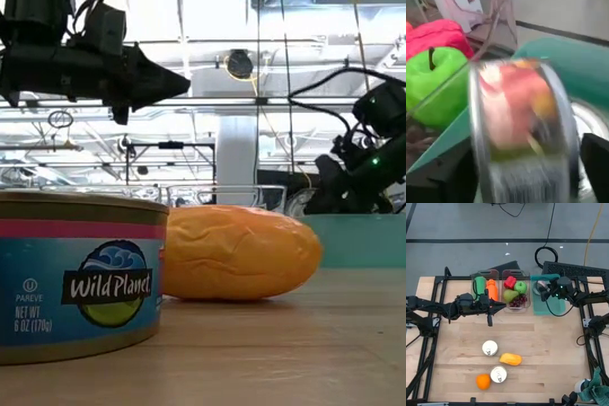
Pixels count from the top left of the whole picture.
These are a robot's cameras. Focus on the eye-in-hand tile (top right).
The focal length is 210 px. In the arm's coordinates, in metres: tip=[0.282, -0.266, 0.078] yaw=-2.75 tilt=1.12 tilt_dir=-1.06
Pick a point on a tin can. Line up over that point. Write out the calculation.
Tin can: pixel (523, 139)
Going straight down, the gripper lands at: (531, 141)
Error right in the picture: about 0.001 m
Error up in the picture: about -0.017 m
Picture right, in the arm's axes = (cos(yaw), sin(yaw)) = (cos(-2.75), sin(-2.75)) = (-0.924, -0.382)
Picture up, in the arm's axes = (-sin(yaw), cos(yaw)) = (0.382, -0.924)
Move = error right * picture right + error up * picture up = 0.001 * (-0.924, -0.382) + (-0.017) * (0.382, -0.924) = (-0.007, 0.015) m
Goal = tip + move = (0.282, -0.266) + (-0.007, 0.015) = (0.275, -0.251) m
Distance to move = sqrt((-0.007)^2 + 0.015^2) = 0.017 m
Lined up before the move (within 0.02 m)? 0.017 < 0.02, so yes
